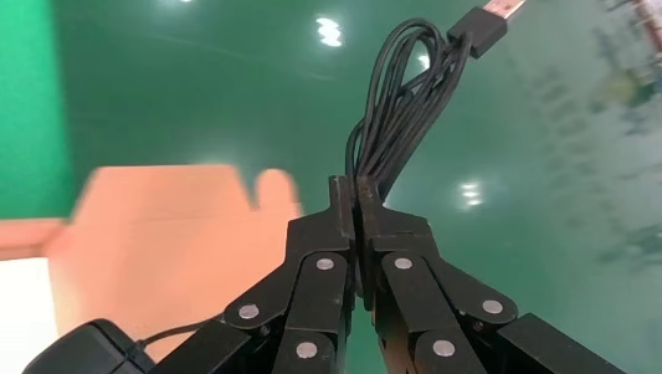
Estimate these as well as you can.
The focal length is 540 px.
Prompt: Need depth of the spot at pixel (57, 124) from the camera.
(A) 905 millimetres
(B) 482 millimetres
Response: (B)

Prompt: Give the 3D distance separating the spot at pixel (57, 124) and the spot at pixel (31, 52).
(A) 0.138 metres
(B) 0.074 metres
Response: (B)

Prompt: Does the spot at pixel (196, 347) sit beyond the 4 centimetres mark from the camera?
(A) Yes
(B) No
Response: (A)

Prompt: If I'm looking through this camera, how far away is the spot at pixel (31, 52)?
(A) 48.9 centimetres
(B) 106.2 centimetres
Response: (A)

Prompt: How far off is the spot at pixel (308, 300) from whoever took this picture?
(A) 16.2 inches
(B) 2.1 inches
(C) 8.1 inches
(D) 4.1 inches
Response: (D)

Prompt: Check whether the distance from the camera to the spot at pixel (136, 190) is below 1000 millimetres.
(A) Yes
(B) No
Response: (A)

